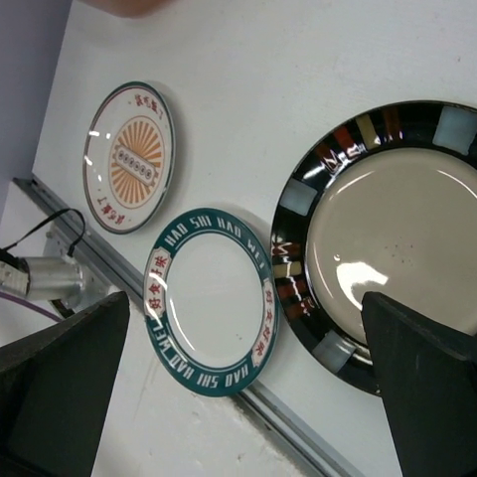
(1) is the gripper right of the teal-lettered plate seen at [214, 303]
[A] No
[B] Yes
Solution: B
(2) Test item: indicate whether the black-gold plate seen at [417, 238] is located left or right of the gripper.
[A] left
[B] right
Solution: B
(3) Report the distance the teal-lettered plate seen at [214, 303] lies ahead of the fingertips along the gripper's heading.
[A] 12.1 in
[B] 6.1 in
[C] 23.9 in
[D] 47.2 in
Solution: B
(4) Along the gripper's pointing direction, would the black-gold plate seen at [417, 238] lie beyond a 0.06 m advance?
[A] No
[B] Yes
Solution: B
